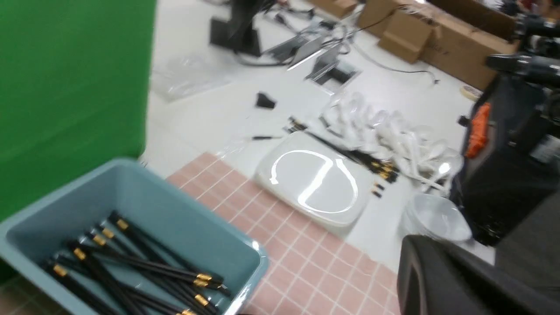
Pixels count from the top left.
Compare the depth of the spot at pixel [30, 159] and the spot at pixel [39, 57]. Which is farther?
The spot at pixel [30, 159]
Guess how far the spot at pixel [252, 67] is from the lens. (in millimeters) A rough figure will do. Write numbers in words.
One thousand two hundred twenty millimetres
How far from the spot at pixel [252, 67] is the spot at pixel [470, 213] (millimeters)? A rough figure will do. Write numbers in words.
Seven hundred thirty-five millimetres
